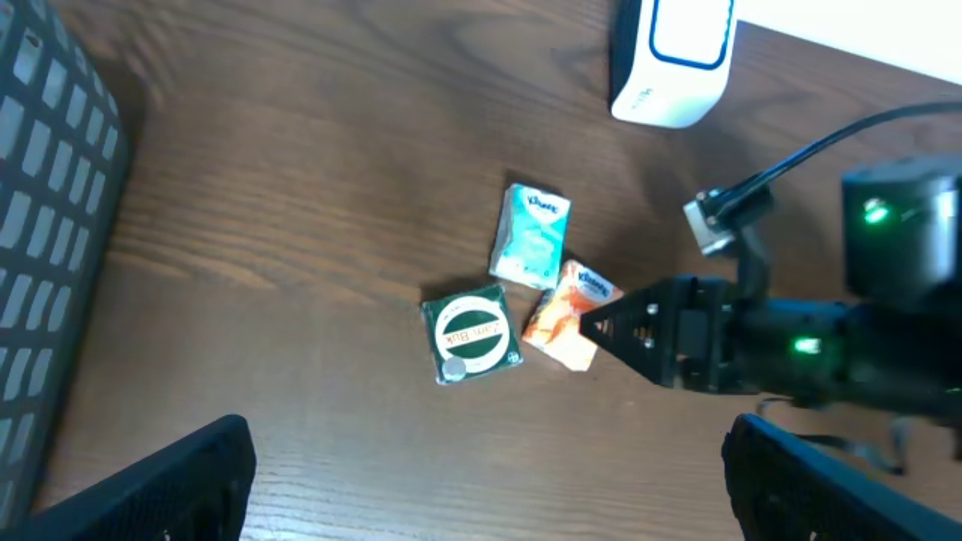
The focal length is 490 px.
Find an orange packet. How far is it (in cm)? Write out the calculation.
Location: (586, 292)
Edges: (551, 357), (598, 275)
Size in the image = √((598 - 551)² + (357 - 275)²) = 95 px
Physical size ≈ 7.5 cm
Distance = focal length · physical size / size in the image = 490 · 7.5 / 95 = 38.7 cm
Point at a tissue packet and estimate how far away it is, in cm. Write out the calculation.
Location: (532, 226)
Edges: (521, 283), (541, 191)
Size in the image = √((541 - 521)² + (283 - 191)²) = 94 px
Physical size ≈ 7.6 cm
Distance = focal length · physical size / size in the image = 490 · 7.6 / 94 = 39.6 cm
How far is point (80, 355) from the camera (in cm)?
32.5
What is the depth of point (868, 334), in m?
0.238
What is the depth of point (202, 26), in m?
0.385
